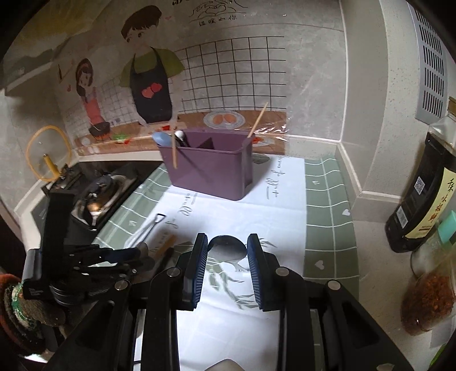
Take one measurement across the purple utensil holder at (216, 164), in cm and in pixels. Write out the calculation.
Real size ≈ 13.6 cm
Opposite edges: (203, 193), (207, 129)
Apparent size = √((207 - 203)² + (193 - 129)²) = 64 px
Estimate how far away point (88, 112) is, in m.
0.565
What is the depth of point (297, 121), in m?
0.381
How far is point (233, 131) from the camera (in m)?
0.337
